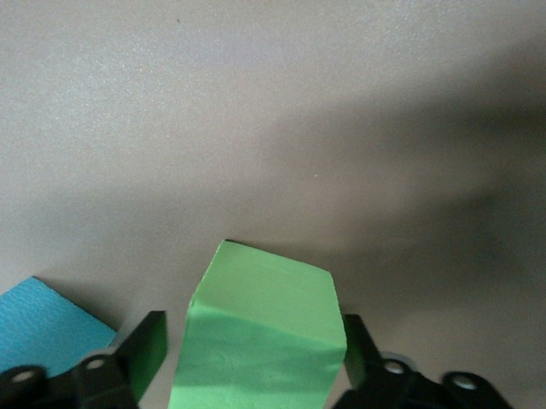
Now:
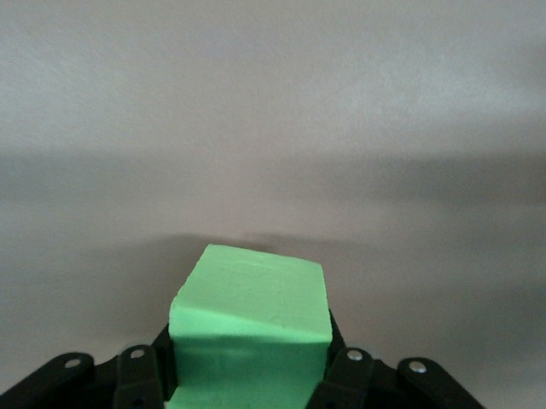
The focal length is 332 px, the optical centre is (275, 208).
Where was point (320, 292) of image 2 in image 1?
moved
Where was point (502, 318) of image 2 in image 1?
out of view
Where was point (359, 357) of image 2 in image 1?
on the gripper
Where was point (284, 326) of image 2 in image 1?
moved
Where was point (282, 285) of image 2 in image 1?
moved
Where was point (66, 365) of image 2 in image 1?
on the gripper
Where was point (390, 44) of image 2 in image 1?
out of view
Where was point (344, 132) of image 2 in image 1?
out of view
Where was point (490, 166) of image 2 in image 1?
out of view
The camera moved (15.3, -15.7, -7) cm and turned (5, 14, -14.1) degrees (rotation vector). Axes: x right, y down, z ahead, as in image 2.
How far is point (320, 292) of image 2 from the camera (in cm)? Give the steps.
Match in image 1: it moved, so can't triangulate
Estimated depth ≈ 14.0 cm
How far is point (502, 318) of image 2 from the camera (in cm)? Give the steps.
Match in image 1: out of view, so can't triangulate
Estimated depth ≈ 25.6 cm
